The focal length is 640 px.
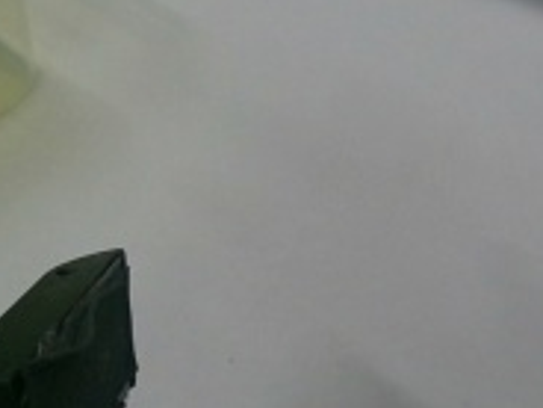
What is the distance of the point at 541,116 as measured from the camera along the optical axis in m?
0.185

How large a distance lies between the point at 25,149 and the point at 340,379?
108 millimetres

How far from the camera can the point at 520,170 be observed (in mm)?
174

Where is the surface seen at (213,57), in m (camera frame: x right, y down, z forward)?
(-0.017, -0.044, 0.202)

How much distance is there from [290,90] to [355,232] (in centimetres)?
5.3

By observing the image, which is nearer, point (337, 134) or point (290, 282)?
point (290, 282)

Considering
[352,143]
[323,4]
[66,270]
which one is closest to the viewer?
[66,270]

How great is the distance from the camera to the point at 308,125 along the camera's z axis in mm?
184

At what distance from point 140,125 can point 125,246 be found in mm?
41

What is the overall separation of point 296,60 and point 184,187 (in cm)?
5.7

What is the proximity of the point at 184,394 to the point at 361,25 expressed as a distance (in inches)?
5.15

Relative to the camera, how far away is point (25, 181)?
0.175 metres

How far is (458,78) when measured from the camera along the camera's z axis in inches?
7.65

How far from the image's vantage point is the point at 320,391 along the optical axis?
0.452ft

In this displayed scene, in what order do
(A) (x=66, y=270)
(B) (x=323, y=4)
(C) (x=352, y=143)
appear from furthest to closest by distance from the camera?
(B) (x=323, y=4)
(C) (x=352, y=143)
(A) (x=66, y=270)

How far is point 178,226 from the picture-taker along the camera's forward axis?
0.541 feet

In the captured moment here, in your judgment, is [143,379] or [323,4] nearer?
[143,379]

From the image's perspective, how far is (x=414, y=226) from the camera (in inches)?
6.43

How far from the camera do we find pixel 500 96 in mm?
190

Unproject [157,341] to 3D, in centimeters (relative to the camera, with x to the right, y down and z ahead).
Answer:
(-2.6, 3.2, 14.6)

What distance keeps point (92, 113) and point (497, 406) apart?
0.134 metres

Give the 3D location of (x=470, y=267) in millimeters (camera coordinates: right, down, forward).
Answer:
(49, 16, 156)

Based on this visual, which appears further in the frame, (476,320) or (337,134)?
(337,134)
